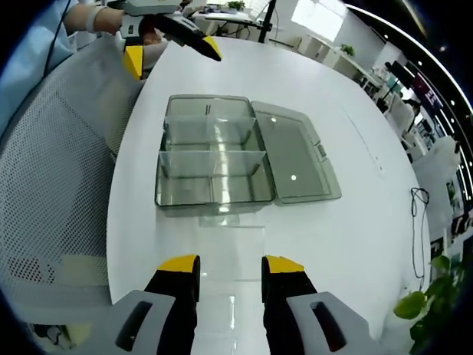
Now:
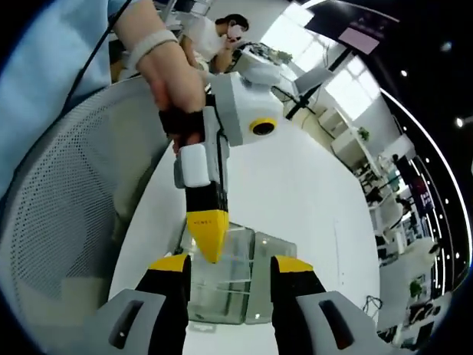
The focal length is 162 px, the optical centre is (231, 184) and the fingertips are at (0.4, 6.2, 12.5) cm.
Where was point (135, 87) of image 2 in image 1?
[100, 45]
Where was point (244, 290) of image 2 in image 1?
[264, 165]
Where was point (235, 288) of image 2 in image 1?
[253, 168]
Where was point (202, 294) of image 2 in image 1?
[216, 186]
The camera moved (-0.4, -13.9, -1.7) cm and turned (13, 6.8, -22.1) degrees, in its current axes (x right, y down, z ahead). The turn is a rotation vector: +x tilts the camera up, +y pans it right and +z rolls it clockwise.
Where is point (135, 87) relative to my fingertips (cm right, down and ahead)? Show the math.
Match in image 1: (100, 45)
Lens distortion: too large to triangulate
Depth by eye: about 18.0 cm
Right of the camera: about -14.4 cm
Down from the camera: about -14.5 cm
From the fingertips = (right, down, depth) - fingertips = (-14.4, -14.5, 18.0) - (0.4, 6.2, 12.5) = (-14.8, -20.7, 5.5) cm
Would the fingertips close on that exact spot? no
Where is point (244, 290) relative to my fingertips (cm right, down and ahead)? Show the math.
Match in image 1: (264, 165)
Lens distortion: too large to triangulate
Depth by eye: about 21.0 cm
Right of the camera: about 2.1 cm
Down from the camera: about 16.3 cm
From the fingertips = (right, down, depth) - fingertips = (2.1, 16.3, 21.0) - (0.4, 6.2, 12.5) = (1.7, 10.1, 8.5) cm
Would the fingertips close on that exact spot? no
